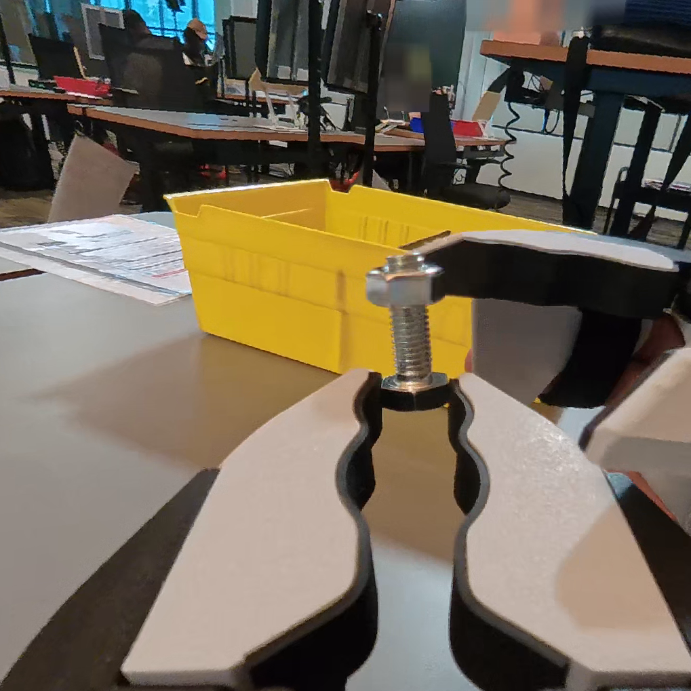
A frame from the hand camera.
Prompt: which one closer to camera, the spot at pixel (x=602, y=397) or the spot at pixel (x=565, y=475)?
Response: the spot at pixel (x=565, y=475)

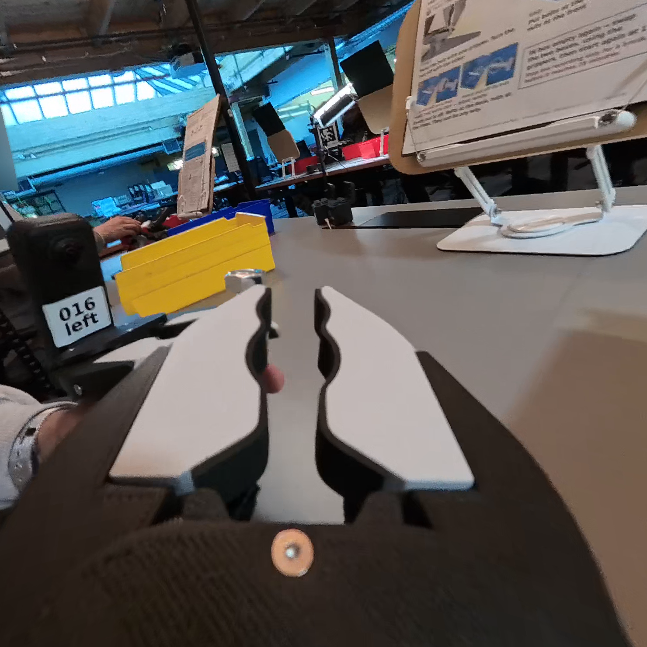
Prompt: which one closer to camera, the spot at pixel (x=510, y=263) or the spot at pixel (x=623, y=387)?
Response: the spot at pixel (x=623, y=387)

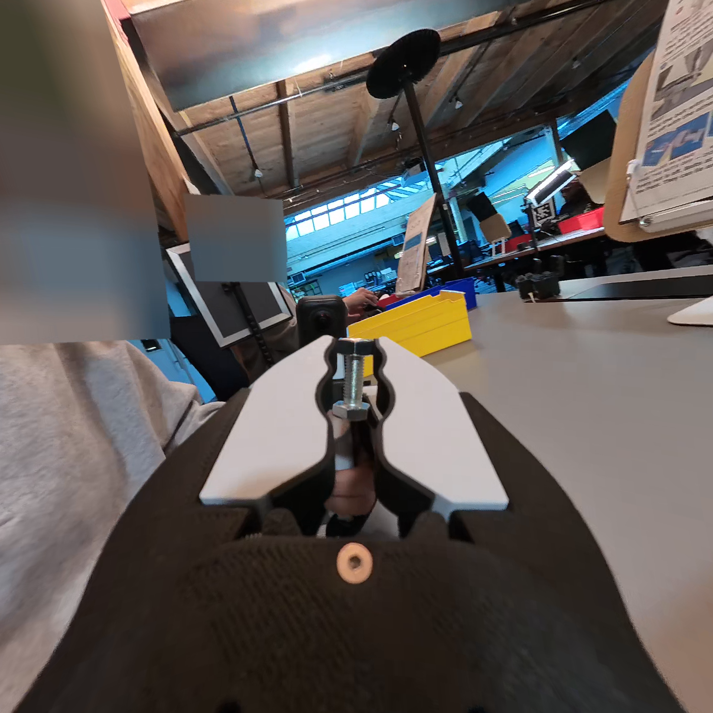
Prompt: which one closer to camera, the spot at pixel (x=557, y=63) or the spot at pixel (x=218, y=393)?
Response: the spot at pixel (x=218, y=393)

